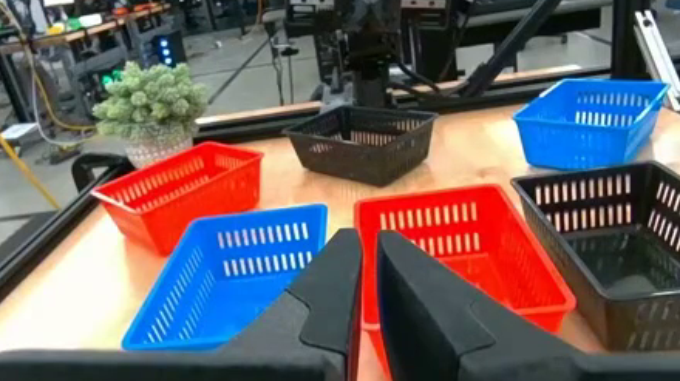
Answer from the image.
1. Could you check which is nearer to the camera, the point at (152, 233) or the point at (27, 19)?
the point at (152, 233)
2. please estimate depth for the point at (668, 113)
Use centimetres. Round it.
62 centimetres
3. In terms of distance from the camera, by what margin does the point at (102, 196) exceed the point at (51, 340)? Use centimetres. Round it.
10 centimetres
4. Camera-to-point at (295, 262) range? Use centimetres. Round it.
41 centimetres
5. Depth reading at the point at (516, 236)? Use centimetres. Round it.
33 centimetres
6. how far apart the point at (295, 262) and the point at (51, 340)
Use centimetres. Round it.
20 centimetres
7. How far are the point at (152, 233) and the point at (102, 196) from each other? Use centimetres. Round it.
8 centimetres
